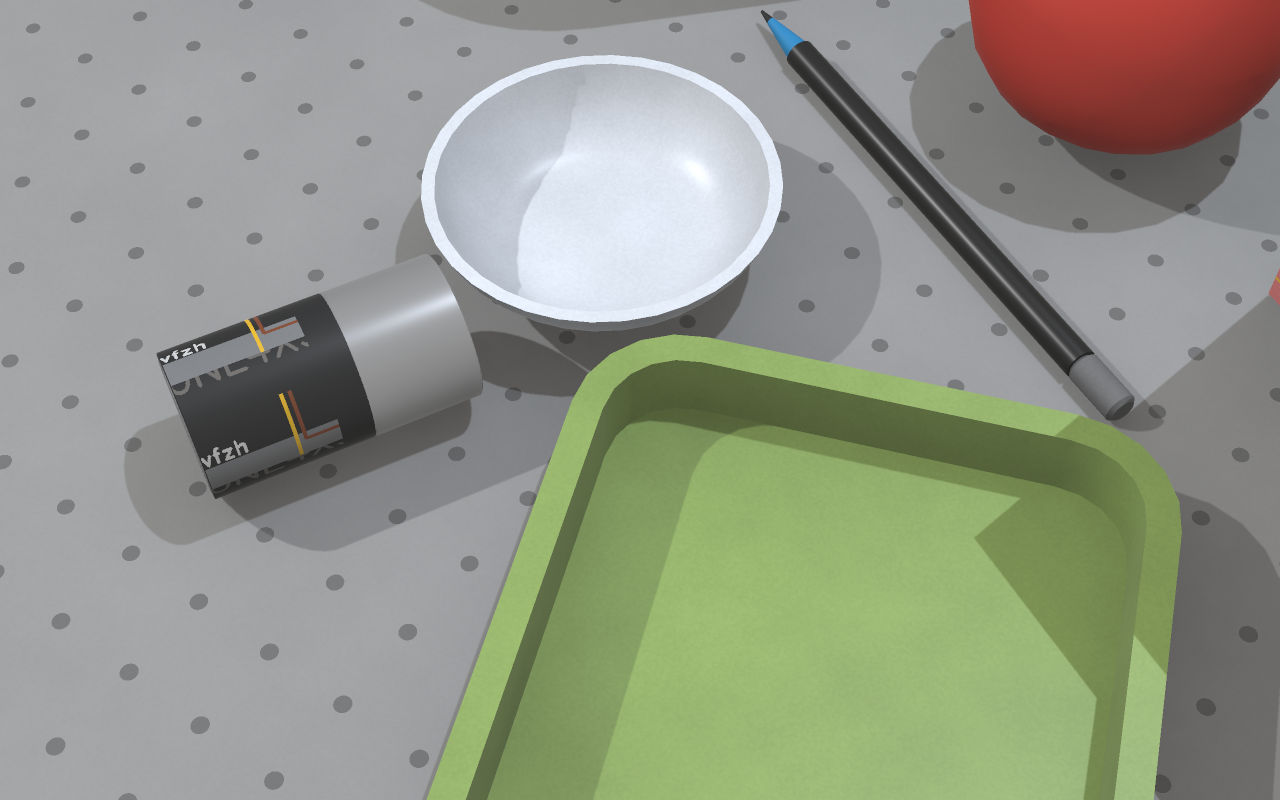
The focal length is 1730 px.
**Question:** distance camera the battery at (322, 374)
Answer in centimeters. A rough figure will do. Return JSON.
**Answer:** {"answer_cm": 35}

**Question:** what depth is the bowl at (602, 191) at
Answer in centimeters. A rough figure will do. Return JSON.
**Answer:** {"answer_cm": 42}

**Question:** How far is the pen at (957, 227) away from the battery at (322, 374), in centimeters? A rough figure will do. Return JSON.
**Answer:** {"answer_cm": 15}

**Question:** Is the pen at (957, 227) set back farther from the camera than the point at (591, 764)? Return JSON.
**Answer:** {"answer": true}

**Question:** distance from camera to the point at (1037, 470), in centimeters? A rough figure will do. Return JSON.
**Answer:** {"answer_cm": 36}

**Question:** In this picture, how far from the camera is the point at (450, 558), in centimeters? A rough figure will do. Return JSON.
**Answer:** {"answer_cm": 36}

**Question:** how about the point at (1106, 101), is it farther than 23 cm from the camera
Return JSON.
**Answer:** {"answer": true}

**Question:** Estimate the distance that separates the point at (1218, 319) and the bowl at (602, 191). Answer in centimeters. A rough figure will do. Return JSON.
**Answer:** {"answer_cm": 15}

